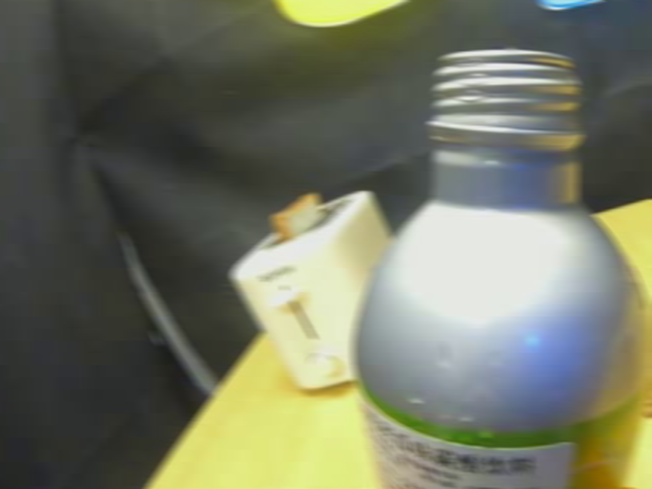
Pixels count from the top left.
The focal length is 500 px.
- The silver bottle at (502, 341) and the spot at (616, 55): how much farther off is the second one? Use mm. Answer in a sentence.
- My estimate is 514 mm.
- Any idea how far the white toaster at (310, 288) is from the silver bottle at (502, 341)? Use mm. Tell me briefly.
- 360 mm
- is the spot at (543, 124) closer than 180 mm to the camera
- Yes
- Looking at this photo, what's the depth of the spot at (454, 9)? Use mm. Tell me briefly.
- Approximately 633 mm.
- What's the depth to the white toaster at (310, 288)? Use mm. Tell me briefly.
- 427 mm or so.
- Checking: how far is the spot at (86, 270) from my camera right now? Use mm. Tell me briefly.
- Estimated at 809 mm.
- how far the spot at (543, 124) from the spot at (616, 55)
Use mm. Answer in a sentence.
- I get 693 mm.
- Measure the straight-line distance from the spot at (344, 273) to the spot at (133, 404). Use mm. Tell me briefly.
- Around 593 mm.
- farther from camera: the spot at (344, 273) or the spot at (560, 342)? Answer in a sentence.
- The spot at (344, 273) lies farther out.
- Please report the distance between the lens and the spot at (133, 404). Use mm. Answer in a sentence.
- That's 798 mm.
